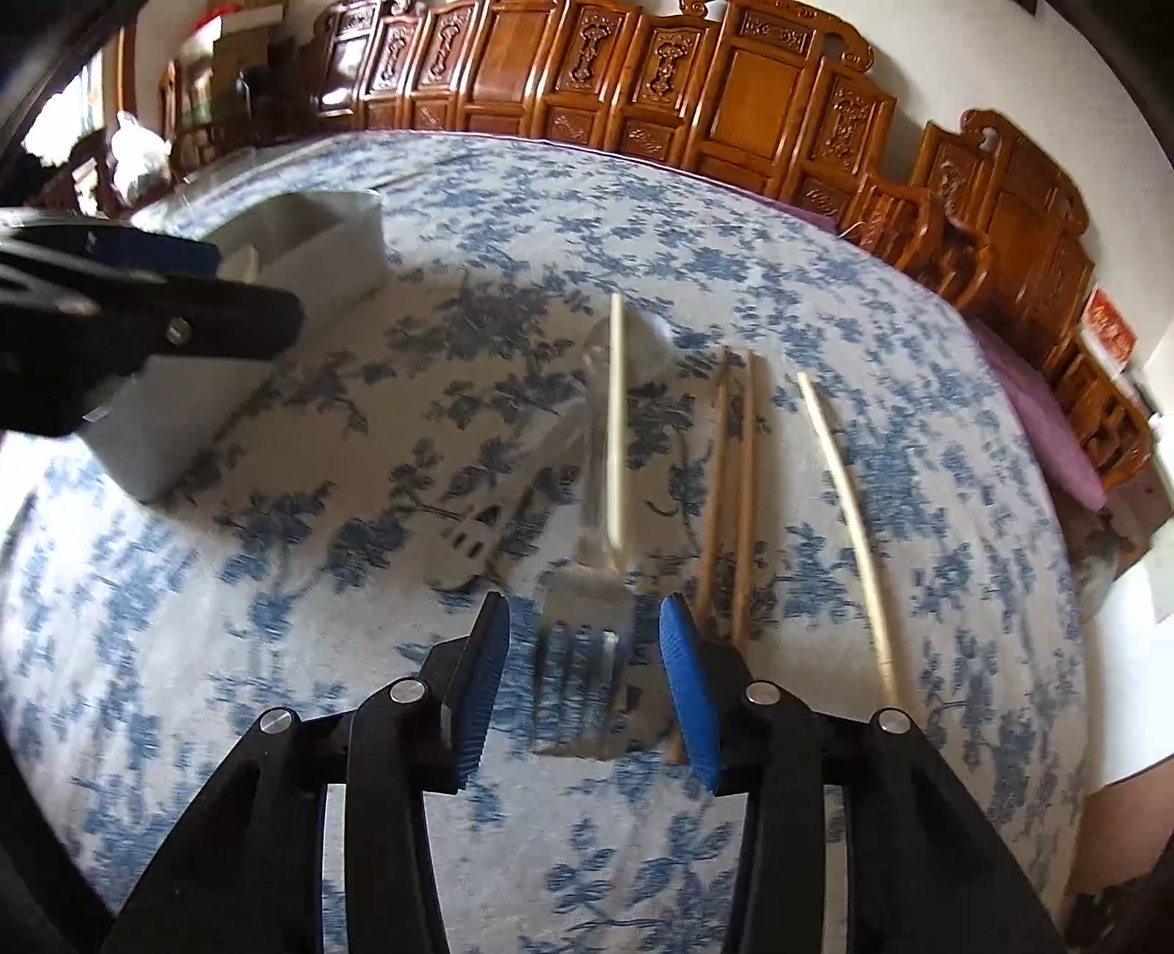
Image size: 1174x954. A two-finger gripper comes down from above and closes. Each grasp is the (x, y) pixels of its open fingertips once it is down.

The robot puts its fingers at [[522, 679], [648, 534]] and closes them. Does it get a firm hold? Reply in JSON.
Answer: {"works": false, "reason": "slips"}

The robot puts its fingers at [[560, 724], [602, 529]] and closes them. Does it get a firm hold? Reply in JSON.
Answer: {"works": false, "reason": "slips"}

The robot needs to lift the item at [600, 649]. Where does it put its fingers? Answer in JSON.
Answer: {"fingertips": [[510, 590], [663, 667]]}

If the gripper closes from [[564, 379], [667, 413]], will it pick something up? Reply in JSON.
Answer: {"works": true}

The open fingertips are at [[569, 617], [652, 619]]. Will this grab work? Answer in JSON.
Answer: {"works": false, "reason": "misses"}

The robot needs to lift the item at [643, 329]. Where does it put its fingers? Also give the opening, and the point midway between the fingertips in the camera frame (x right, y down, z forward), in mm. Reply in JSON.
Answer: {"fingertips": [[579, 411], [648, 420]], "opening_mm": 29, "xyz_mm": [12, -33, 186]}

